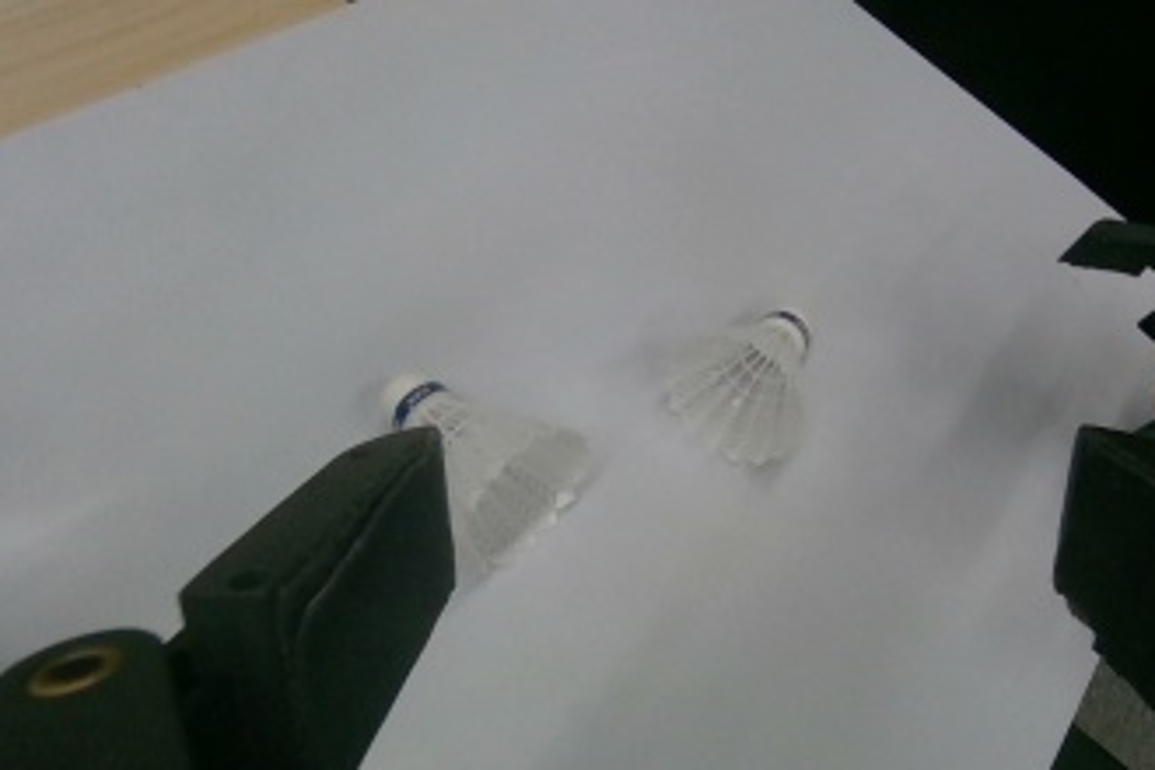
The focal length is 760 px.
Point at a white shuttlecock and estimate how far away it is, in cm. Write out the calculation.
Pixel: (733, 383)
Endpoints: (670, 378), (795, 391)
Span in the image = √((795 − 670)² + (391 − 378)²) = 126 px
Real span ≈ 6.2 cm
Distance from the camera = focal length × real span ÷ span in the image = 760 × 6.2 ÷ 126 = 37.4 cm
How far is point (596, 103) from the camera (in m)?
0.412
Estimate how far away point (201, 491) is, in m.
0.273
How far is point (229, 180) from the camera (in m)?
0.328
